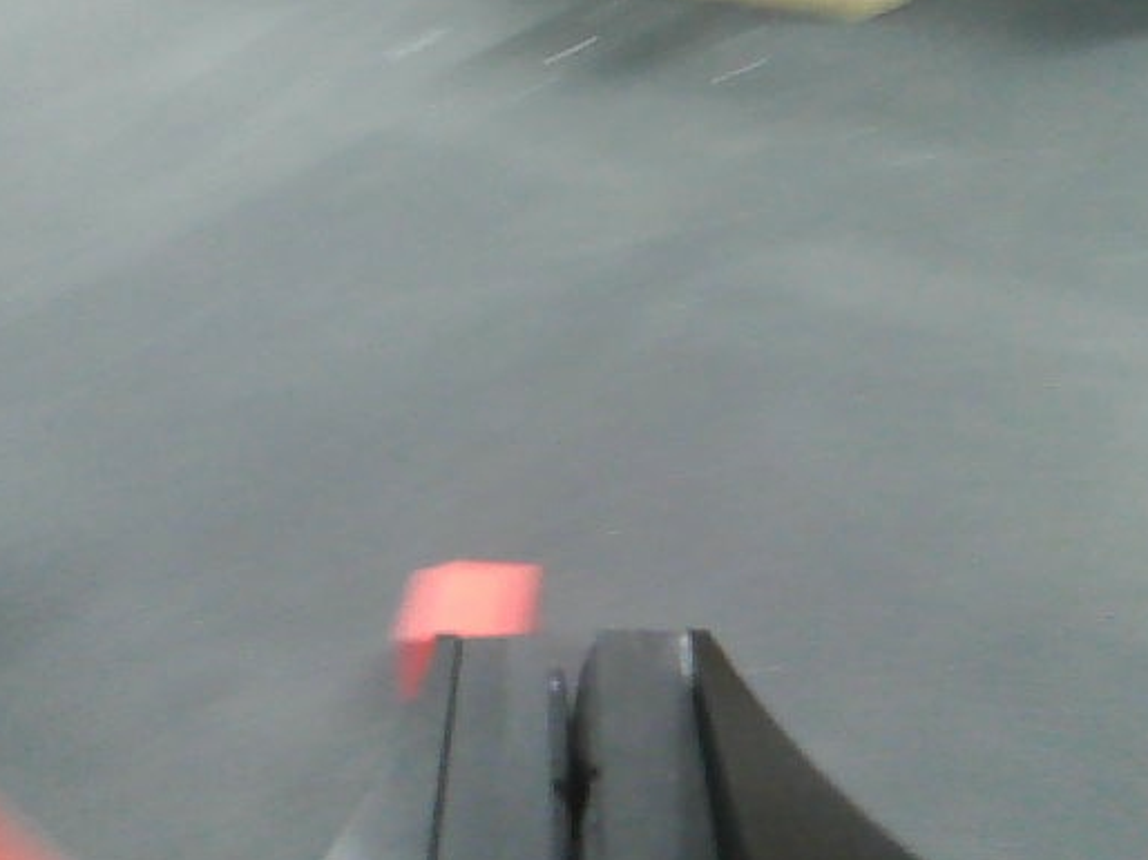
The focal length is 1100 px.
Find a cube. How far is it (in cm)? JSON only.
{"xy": [467, 599], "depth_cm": 39.3}
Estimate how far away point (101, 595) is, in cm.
44.3
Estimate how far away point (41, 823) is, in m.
0.362
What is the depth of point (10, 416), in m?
0.537
